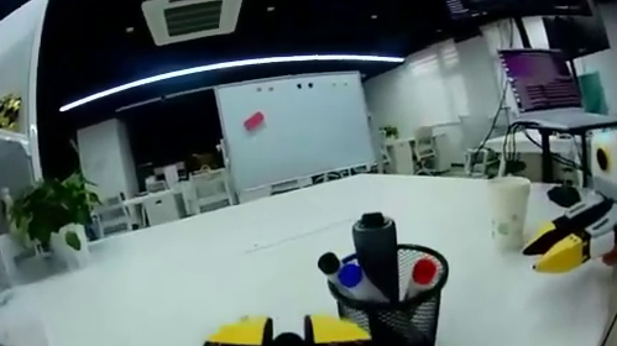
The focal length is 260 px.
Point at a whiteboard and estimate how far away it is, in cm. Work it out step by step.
Pixel: (312, 132)
Opposite edges: (286, 77), (304, 176)
Apparent size = sqrt((304 - 286)^2 + (176 - 77)^2) = 101 px
Physical size ≈ 58.3 cm
Distance = focal length * physical size / apparent size = 260 * 58.3 / 101 = 150.1 cm
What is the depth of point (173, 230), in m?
0.904
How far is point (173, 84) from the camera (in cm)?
475.2
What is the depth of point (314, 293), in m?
0.334
